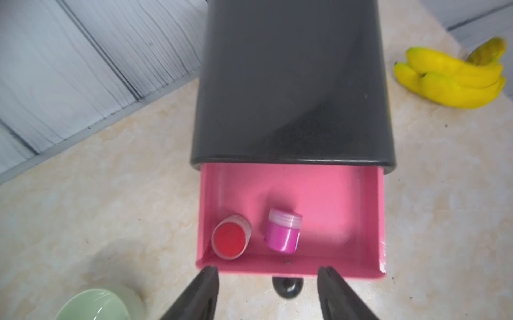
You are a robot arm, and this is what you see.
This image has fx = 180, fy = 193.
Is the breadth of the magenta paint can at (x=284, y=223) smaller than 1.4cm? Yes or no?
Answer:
no
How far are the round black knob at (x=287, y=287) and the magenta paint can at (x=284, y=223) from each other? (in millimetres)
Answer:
around 55mm
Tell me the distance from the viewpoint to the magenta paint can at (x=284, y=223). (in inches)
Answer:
around 6.5in
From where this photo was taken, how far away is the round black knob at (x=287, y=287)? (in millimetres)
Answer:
around 166mm
